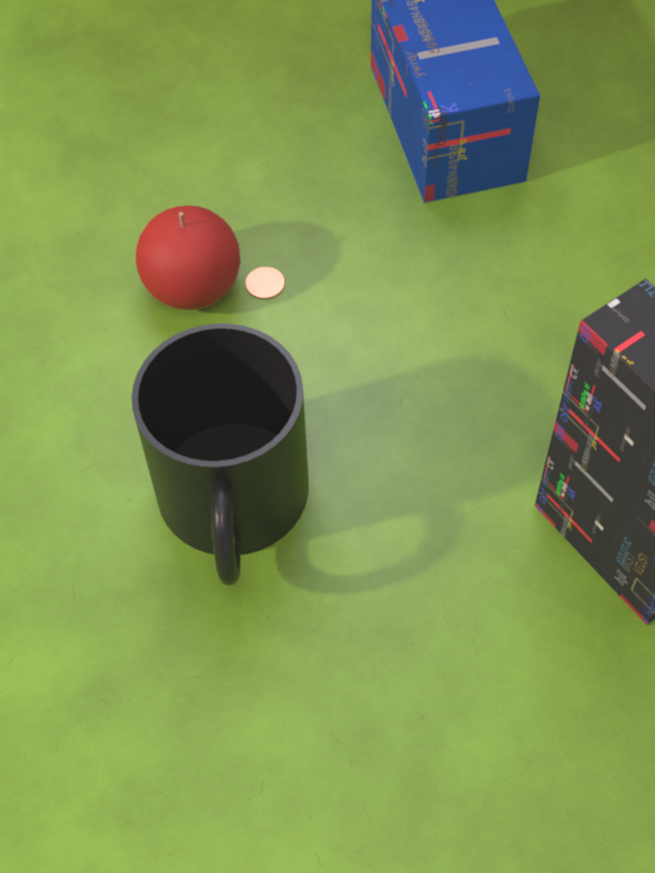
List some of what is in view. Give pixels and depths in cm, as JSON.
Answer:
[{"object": "coin", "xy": [264, 283], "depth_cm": 77.9}, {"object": "mug", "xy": [220, 419], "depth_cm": 71.9}]

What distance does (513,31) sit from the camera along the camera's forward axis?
2.925 ft

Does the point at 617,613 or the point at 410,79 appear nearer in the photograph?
the point at 617,613

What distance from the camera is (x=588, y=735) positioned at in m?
0.633

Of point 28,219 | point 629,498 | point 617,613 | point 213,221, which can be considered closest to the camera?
point 629,498

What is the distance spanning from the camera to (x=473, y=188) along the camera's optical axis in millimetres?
812

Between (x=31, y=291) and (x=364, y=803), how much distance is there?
1.197 ft

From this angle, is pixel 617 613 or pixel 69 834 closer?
pixel 69 834

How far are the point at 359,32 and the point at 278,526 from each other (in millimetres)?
392

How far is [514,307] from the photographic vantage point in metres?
0.769

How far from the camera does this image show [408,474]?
2.333ft

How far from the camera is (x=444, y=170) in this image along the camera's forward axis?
79.1 cm

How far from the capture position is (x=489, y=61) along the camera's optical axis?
77.2 cm

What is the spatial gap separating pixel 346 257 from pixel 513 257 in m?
0.101

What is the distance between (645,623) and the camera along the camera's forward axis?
26.06 inches

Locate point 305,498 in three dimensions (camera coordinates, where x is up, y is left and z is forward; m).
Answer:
(-0.033, 0.012, 0.697)

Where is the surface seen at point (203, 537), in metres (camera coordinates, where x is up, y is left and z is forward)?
(-0.052, 0.064, 0.672)

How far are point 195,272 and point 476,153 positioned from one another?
7.46 inches
